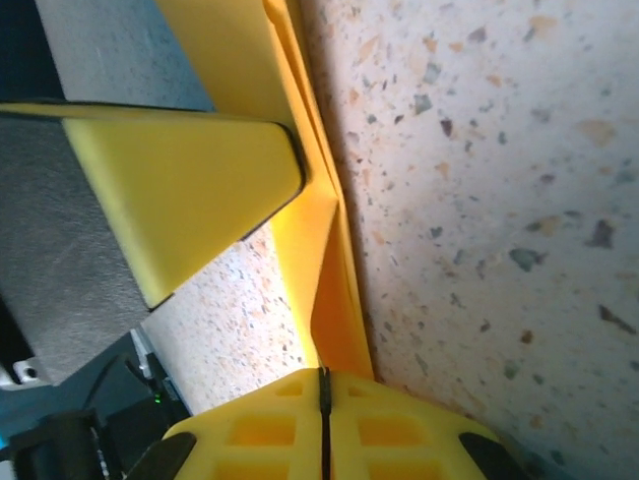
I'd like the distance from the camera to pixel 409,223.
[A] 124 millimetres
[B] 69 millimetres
B

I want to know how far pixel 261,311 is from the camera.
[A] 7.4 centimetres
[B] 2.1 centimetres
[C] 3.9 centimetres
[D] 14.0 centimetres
D

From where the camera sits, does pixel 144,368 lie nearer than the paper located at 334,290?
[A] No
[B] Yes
A

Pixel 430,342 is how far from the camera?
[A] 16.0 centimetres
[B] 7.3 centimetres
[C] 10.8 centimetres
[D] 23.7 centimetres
B

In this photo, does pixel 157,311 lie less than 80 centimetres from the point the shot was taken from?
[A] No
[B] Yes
B

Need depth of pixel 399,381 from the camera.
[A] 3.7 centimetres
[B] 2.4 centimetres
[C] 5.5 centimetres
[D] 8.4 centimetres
D

